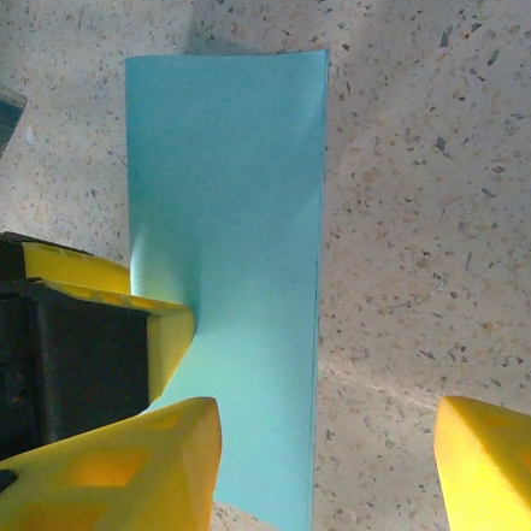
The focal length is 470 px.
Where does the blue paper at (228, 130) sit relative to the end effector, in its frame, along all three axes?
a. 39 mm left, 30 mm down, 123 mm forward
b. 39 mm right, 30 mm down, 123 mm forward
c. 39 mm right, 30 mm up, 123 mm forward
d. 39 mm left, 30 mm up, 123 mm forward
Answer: d
